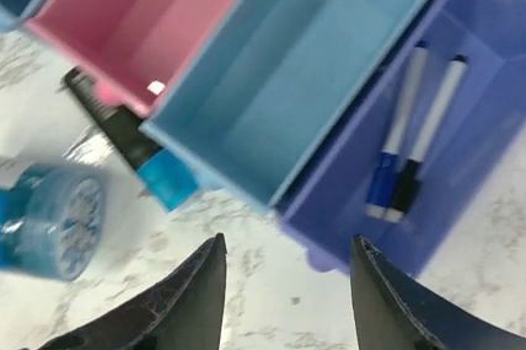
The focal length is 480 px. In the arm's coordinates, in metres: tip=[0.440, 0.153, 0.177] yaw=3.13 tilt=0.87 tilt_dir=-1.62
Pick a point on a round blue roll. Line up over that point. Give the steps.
Round blue roll: pixel (20, 215)
Where the gripper would land: (282, 229)
Error right in the picture ≈ -0.134 m
Error up in the picture ≈ 0.006 m
Picture right, in the arm's axes = (cos(yaw), sin(yaw)) = (cos(3.13), sin(3.13)) = (-1.000, 0.012)
Picture up, in the arm's axes = (-sin(yaw), cos(yaw)) = (-0.012, -1.000)
Move = error right × picture right + error up × picture up = -0.134 × (-1.000, 0.012) + 0.006 × (-0.012, -1.000) = (0.134, -0.008) m
Target = tip + move = (0.440, 0.153) + (0.134, -0.008) = (0.574, 0.145) m
Length of the move = √(0.134² + (-0.008)²) = 0.134 m
Already lined up (within 0.02 m)? 0.134 ≥ 0.02, so no
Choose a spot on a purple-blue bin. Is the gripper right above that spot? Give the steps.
Purple-blue bin: pixel (505, 98)
Where the gripper would land: (282, 229)
Error right in the picture ≈ 0.131 m
Error up in the picture ≈ 0.072 m
Picture right, in the arm's axes = (cos(yaw), sin(yaw)) = (cos(3.13), sin(3.13)) = (-1.000, 0.012)
Picture up, in the arm's axes = (-sin(yaw), cos(yaw)) = (-0.012, -1.000)
Move = error right × picture right + error up × picture up = 0.131 × (-1.000, 0.012) + 0.072 × (-0.012, -1.000) = (-0.132, -0.070) m
Target = tip + move = (0.440, 0.153) + (-0.132, -0.070) = (0.308, 0.083) m
Length of the move = √((-0.132)² + (-0.070)²) = 0.149 m
Lined up (within 0.02 m)? 0.149 ≥ 0.02, so no
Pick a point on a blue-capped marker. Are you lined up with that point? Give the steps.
Blue-capped marker: pixel (130, 141)
Where the gripper would land: (282, 229)
Error right in the picture ≈ -0.091 m
Error up in the picture ≈ 0.048 m
Picture right, in the arm's axes = (cos(yaw), sin(yaw)) = (cos(3.13), sin(3.13)) = (-1.000, 0.012)
Picture up, in the arm's axes = (-sin(yaw), cos(yaw)) = (-0.012, -1.000)
Move = error right × picture right + error up × picture up = -0.091 × (-1.000, 0.012) + 0.048 × (-0.012, -1.000) = (0.090, -0.049) m
Target = tip + move = (0.440, 0.153) + (0.090, -0.049) = (0.530, 0.104) m
Length of the move = √(0.090² + (-0.049)²) = 0.102 m
Lined up (within 0.02 m)? 0.102 ≥ 0.02, so no
